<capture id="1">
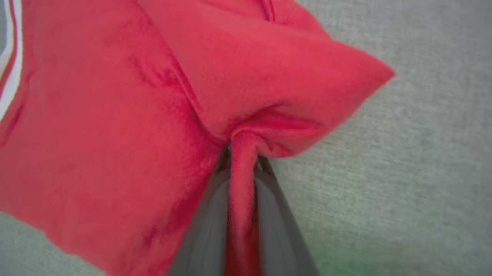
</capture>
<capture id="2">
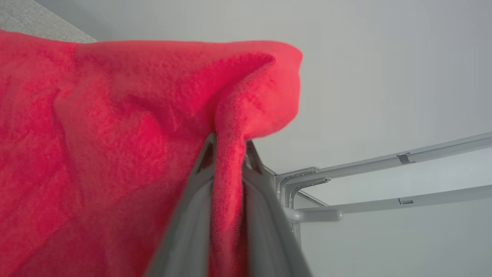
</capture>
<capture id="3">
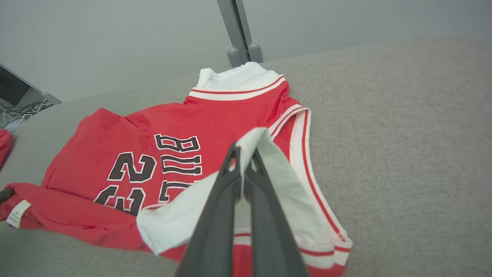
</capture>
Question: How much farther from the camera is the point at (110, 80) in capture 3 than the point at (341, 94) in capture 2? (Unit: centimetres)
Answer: 18.9 cm

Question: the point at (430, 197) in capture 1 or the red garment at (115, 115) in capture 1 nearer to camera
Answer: the point at (430, 197) in capture 1

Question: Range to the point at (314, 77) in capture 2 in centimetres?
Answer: about 53.1 cm

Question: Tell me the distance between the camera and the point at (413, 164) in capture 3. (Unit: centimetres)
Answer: about 17.8 cm

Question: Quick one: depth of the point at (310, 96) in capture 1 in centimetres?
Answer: about 8.2 cm

